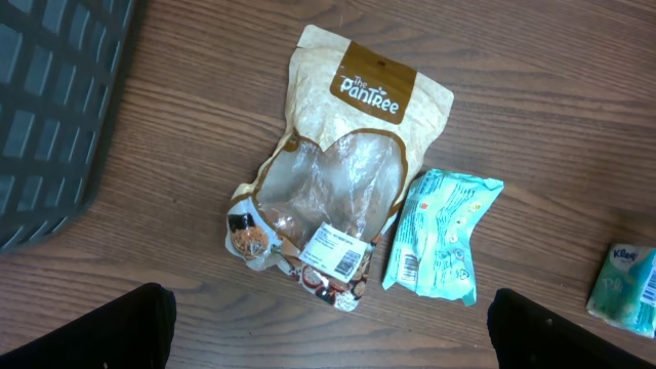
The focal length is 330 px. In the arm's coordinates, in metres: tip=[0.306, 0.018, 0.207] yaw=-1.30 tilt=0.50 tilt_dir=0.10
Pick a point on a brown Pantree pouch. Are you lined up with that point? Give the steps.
Brown Pantree pouch: at (311, 215)
Spot straight below the gripper: (306, 234)
Gap right in the picture ≈ 0.003 m
Gap up in the picture ≈ 0.016 m
Picture right, in the arm's axes = (cos(yaw), sin(yaw)) = (cos(-1.30), sin(-1.30)) = (0.267, -0.964)
Picture up, in the arm's axes = (-sin(yaw), cos(yaw)) = (0.964, 0.267)
Move = gap right * picture right + gap up * picture up = 0.003 * (0.267, -0.964) + 0.016 * (0.964, 0.267) = (0.016, 0.001) m
New position = tip + move = (0.306, 0.018) + (0.016, 0.001) = (0.322, 0.019) m
Distance to move = sqrt(0.016^2 + 0.001^2) = 0.016 m
Lined up (within 0.02 m)? 0.016 < 0.02, so yes
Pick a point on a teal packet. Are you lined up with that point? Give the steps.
Teal packet: at (452, 196)
Spot straight below the gripper: (306, 234)
Gap right in the picture ≈ 0.124 m
Gap up in the picture ≈ 0.034 m
Picture right, in the arm's axes = (cos(yaw), sin(yaw)) = (cos(-1.30), sin(-1.30)) = (0.267, -0.964)
Picture up, in the arm's axes = (-sin(yaw), cos(yaw)) = (0.964, 0.267)
Move = gap right * picture right + gap up * picture up = 0.124 * (0.267, -0.964) + 0.034 * (0.964, 0.267) = (0.066, -0.110) m
New position = tip + move = (0.306, 0.018) + (0.066, -0.110) = (0.372, -0.092) m
Distance to move = sqrt(0.066^2 + (-0.110)^2) = 0.128 m
Lined up (within 0.02 m)? 0.128 >= 0.02, so no
